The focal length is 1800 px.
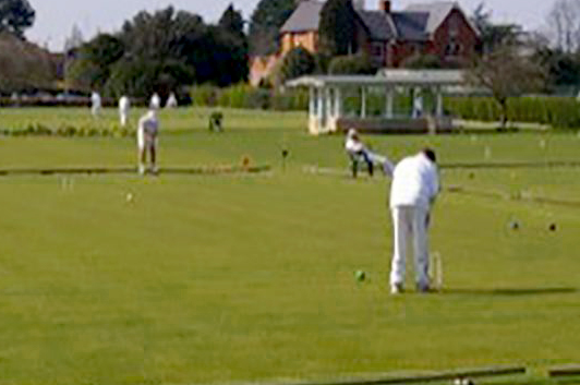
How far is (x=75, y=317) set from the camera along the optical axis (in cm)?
1857

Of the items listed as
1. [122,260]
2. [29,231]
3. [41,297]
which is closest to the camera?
[41,297]

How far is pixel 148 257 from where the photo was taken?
2476cm

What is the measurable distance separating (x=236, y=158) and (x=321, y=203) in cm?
2213

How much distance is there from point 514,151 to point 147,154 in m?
18.8

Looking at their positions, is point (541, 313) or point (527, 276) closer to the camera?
point (541, 313)

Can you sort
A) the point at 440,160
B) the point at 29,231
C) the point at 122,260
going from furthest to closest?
1. the point at 440,160
2. the point at 29,231
3. the point at 122,260

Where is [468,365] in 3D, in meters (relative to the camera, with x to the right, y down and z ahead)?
(1.54, 1.50, 15.56)

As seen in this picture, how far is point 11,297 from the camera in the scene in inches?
795

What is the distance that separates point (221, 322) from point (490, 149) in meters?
47.2

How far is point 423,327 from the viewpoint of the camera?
58.8ft

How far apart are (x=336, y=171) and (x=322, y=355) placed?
33791 mm

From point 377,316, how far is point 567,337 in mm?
2304

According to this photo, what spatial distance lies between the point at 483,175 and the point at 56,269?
2624 cm

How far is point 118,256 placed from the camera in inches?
979

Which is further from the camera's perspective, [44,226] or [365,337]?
[44,226]

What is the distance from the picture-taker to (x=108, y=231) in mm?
29107

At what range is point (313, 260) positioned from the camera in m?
24.5

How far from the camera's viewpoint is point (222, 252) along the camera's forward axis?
2557 centimetres

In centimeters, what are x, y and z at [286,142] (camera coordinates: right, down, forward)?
(-15, -202, 7254)

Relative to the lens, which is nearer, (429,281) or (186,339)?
(186,339)

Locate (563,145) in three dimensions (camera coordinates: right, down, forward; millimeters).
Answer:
(10718, -1841, 70614)

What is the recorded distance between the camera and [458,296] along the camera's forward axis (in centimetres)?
2052
